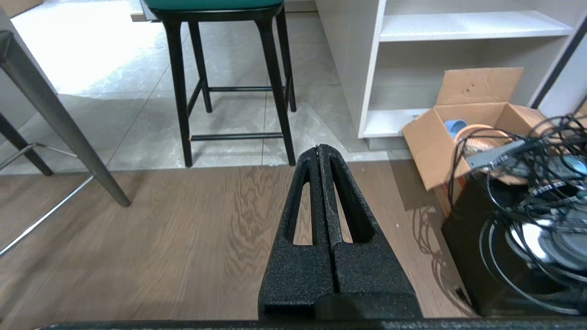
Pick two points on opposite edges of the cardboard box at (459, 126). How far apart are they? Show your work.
Physical span ≈ 43.7 cm
Edges: (416, 164), (523, 71)
Apparent span = √((523 − 416)² + (164 − 71)²) = 142 px
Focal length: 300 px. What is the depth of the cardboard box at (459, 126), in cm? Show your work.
Depth = focal length × physical span / apparent span = 300 × 43.7 / 142 = 92.3 cm
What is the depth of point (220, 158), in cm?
114.1
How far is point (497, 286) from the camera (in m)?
0.631
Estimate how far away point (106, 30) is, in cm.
217.0
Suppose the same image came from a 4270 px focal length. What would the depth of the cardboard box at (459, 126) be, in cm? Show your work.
Depth = focal length × physical span / apparent span = 4270 × 43.7 / 142 = 1314.1 cm
